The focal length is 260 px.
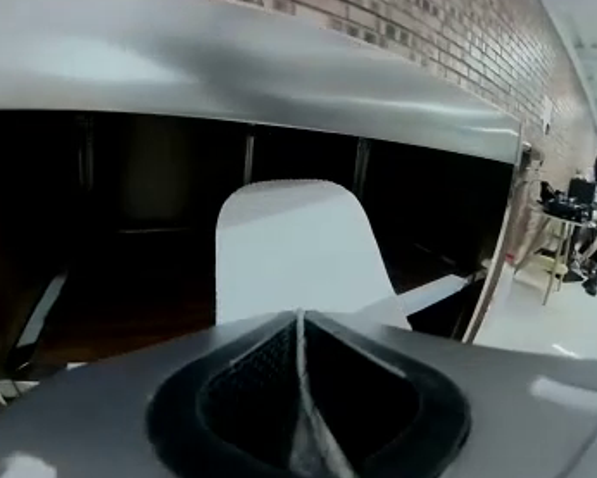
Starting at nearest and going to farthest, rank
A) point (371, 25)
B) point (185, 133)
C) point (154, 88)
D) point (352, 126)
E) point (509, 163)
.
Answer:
point (154, 88)
point (352, 126)
point (509, 163)
point (185, 133)
point (371, 25)

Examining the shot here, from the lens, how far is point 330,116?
183mm

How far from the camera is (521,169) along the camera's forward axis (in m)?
0.452

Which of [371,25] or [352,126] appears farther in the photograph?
[371,25]

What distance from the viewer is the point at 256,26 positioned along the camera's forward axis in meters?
0.133

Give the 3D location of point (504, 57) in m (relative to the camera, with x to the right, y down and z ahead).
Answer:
(1.297, -1.051, 1.117)

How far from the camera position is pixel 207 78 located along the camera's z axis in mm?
134

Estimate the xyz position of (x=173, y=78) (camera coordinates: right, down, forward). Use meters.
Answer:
(-0.074, -0.092, 0.125)

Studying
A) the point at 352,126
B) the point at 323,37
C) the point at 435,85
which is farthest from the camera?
the point at 435,85

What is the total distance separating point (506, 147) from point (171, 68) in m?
0.490

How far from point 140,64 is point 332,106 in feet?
0.443

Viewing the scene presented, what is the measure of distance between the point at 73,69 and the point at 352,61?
193 millimetres

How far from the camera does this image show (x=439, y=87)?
22.9 cm

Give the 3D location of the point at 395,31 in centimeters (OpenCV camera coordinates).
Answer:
(36.3, -73.1, 72.6)

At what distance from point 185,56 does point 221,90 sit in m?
0.031

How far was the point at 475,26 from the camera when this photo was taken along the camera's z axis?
0.905m

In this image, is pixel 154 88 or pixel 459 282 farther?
pixel 459 282

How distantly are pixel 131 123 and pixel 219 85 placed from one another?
0.457 metres

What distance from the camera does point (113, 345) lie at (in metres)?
0.265

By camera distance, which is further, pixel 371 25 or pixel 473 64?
pixel 473 64

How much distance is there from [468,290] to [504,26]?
67.77 inches

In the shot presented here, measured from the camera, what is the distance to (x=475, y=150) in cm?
30.3

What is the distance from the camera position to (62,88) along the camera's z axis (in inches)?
3.87
